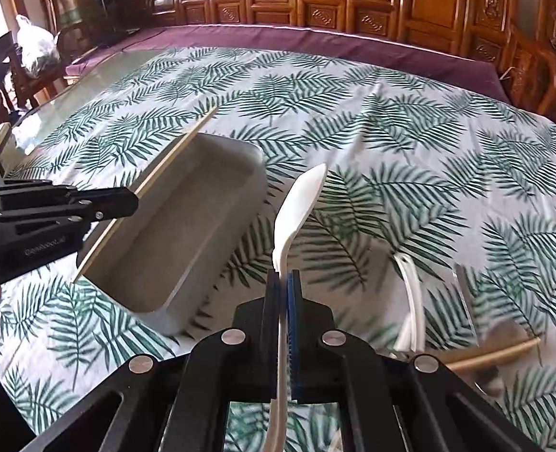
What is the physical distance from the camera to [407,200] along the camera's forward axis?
1.036ft

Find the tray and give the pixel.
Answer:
(208,228)

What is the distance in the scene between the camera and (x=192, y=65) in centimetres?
59.3

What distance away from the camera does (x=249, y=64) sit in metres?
0.563

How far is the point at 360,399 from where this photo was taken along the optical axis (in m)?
0.058

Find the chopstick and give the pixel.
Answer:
(164, 163)

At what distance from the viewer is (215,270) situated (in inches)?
10.36

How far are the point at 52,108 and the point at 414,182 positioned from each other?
0.864 metres

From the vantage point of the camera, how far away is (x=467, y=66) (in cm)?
78.4

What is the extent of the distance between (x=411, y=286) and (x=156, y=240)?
10.35 inches

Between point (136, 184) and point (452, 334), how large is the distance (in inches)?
13.58

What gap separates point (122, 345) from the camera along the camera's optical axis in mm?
235

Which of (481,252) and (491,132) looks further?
(491,132)

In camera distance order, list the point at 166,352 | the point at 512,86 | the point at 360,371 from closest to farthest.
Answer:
1. the point at 360,371
2. the point at 166,352
3. the point at 512,86

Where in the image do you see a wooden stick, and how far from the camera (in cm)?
(495, 355), 18.5 cm

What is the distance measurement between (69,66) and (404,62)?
163.8 centimetres

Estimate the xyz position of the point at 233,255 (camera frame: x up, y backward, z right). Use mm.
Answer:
(-30, -290, -44)

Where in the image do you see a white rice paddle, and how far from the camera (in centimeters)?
(299,200), 14.6 centimeters

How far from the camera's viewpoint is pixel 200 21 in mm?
1238

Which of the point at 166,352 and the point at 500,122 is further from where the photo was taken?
the point at 500,122

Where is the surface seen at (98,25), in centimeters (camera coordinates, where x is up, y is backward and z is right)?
(115.1, -119.5, -106.9)
